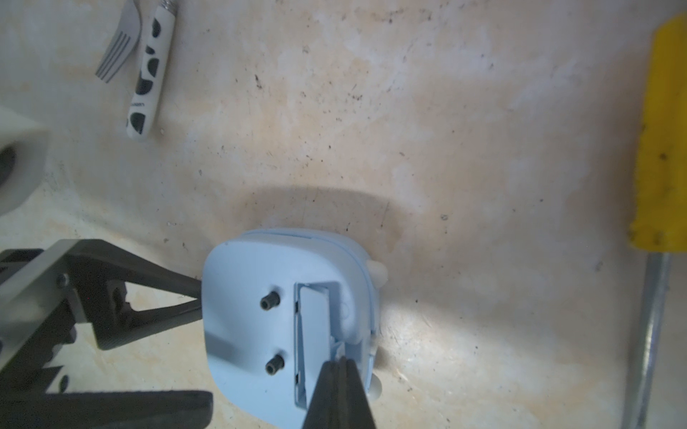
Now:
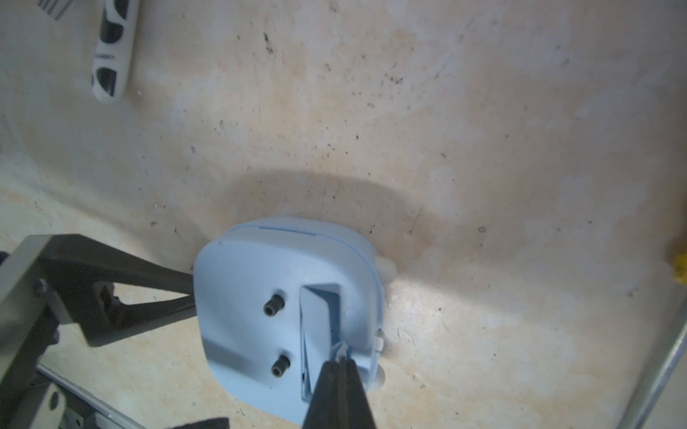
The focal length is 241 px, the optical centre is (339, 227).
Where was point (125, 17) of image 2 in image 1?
[154, 75]
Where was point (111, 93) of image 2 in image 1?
[140, 132]
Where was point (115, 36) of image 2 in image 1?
[146, 89]
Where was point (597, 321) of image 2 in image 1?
[570, 301]
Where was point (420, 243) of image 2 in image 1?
[391, 236]
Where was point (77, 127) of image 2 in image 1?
[114, 164]
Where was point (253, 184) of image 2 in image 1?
[248, 196]
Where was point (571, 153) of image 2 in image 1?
[510, 140]
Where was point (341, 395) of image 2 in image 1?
on the gripper
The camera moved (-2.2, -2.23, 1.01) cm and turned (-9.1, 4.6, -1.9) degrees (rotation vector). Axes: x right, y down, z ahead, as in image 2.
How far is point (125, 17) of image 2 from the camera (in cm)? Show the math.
Match in image 1: (154, 75)
Lens distortion: small, but non-square pixels can throw off triangulation
Depth ≈ 12.1 cm
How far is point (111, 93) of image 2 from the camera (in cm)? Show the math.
Match in image 1: (140, 132)
Lens distortion: small, but non-square pixels can throw off triangulation
Depth ≈ 13.3 cm
